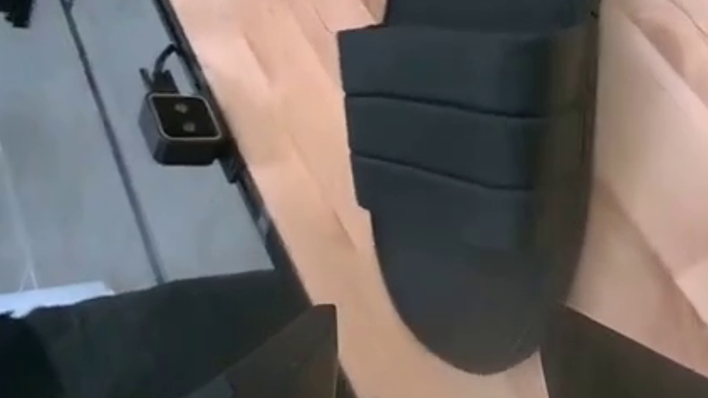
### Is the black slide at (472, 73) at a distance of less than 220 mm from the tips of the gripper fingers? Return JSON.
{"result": true}

